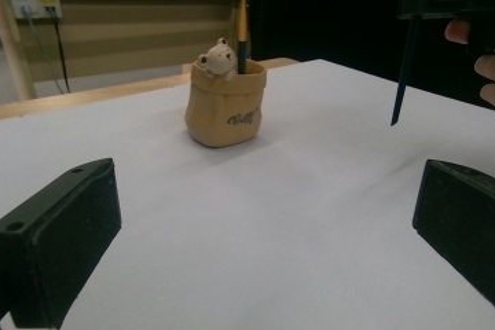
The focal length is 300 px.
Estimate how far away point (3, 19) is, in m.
1.296
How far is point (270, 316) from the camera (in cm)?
16.8
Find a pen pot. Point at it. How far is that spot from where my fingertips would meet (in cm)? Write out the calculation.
Where the fingertips would meet: at (261, 170), depth ≈ 11.2 cm
Pen pot: at (223, 109), depth ≈ 29.2 cm
Forward = object depth - fingertip depth = 29.2 - 11.2 = 18.0 cm
Right of the fingertips ≈ -2.1 cm
Down from the fingertips ≈ -5.6 cm
Total distance = √(forward² + right² + down²) = √(18.0² + (-2.1)² + (-5.6)²) = 19.0 cm
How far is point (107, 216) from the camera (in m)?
0.084
